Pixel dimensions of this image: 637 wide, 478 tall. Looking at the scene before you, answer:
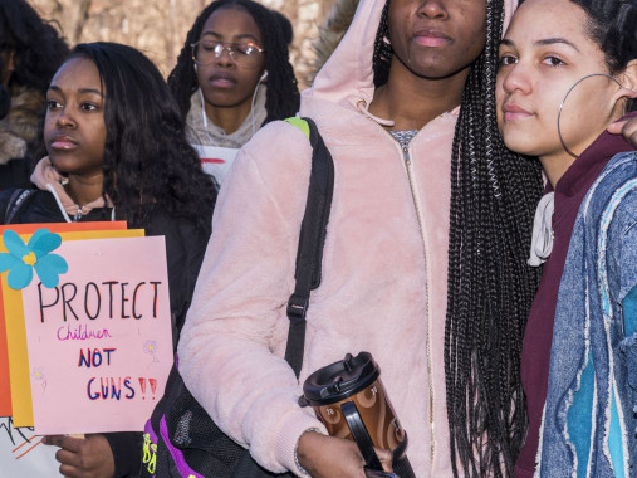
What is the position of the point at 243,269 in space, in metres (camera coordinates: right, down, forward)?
(-0.17, 0.07, 2.38)

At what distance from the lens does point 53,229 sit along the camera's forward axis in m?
3.23

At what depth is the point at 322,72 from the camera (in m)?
2.70

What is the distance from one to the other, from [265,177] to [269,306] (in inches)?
11.8

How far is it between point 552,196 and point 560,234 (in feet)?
0.88

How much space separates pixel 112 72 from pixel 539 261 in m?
1.77

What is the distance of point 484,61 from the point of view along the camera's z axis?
2661mm

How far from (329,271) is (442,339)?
328 mm

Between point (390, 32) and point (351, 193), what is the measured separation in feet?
1.53

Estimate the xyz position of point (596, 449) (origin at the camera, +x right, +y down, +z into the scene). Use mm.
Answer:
(539, 409, 1999)

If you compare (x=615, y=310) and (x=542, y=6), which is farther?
(x=542, y=6)

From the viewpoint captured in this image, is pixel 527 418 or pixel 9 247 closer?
pixel 527 418

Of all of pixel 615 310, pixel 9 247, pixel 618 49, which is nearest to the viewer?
pixel 615 310

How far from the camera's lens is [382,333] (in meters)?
2.43

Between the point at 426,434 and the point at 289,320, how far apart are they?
427 mm

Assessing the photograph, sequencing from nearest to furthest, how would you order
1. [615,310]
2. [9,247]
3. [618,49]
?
[615,310]
[618,49]
[9,247]

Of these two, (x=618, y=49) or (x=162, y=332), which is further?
(x=162, y=332)

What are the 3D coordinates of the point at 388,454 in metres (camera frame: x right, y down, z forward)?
(0.14, 0.43, 2.08)

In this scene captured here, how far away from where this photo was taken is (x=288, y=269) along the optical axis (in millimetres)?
2429

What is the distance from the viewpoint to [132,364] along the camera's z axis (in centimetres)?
322

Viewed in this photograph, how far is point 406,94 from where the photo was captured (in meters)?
2.69

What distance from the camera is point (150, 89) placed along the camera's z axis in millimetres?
3607

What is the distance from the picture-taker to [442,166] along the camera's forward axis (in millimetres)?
2631
